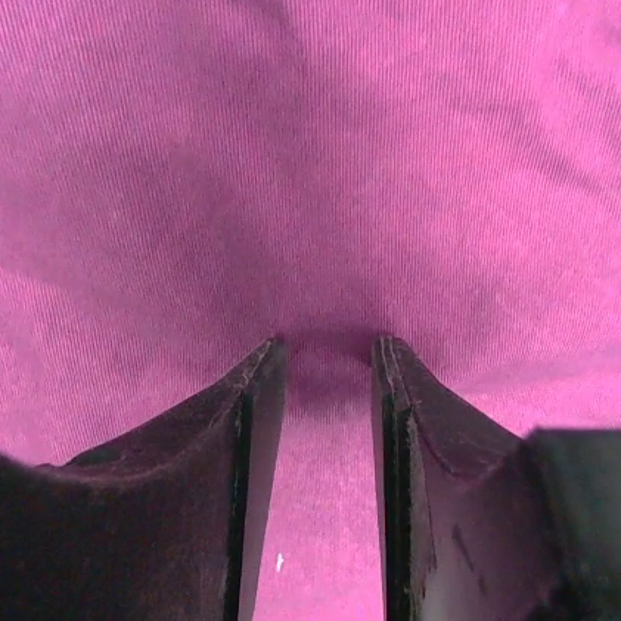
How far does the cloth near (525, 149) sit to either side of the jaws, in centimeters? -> right by 4.5 centimeters
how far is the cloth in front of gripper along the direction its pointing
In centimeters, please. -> approximately 2.0 centimeters
